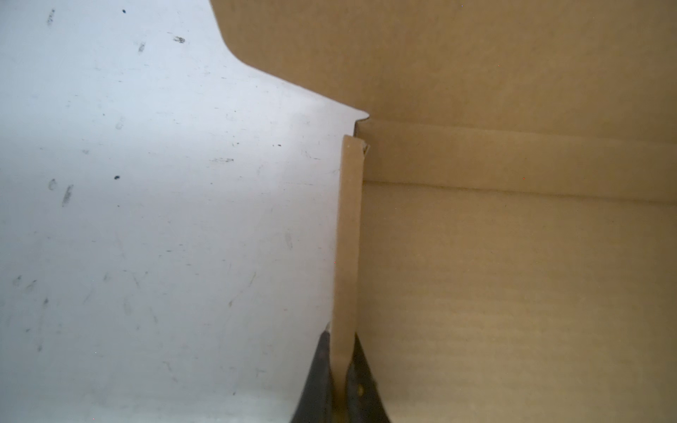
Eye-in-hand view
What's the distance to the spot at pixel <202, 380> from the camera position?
approx. 11.7 centimetres
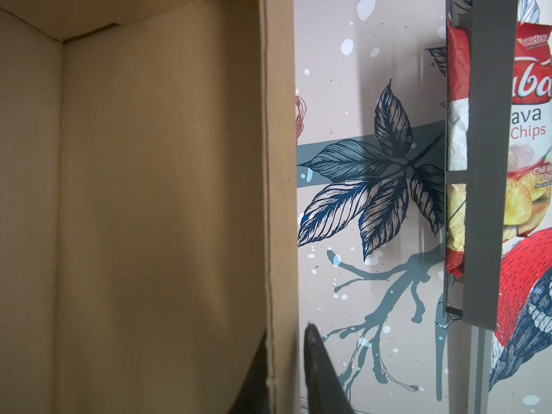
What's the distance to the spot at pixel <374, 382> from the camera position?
approx. 55.9 centimetres
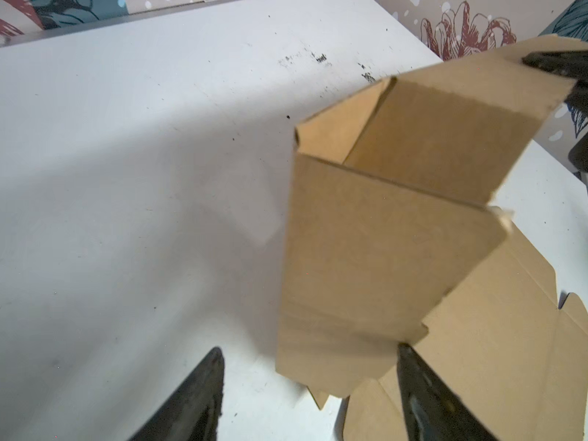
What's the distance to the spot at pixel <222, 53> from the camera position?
approx. 30.6 centimetres
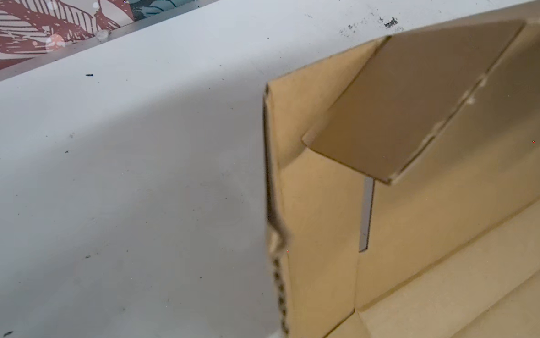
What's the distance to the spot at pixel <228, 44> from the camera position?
approx. 34.7 centimetres
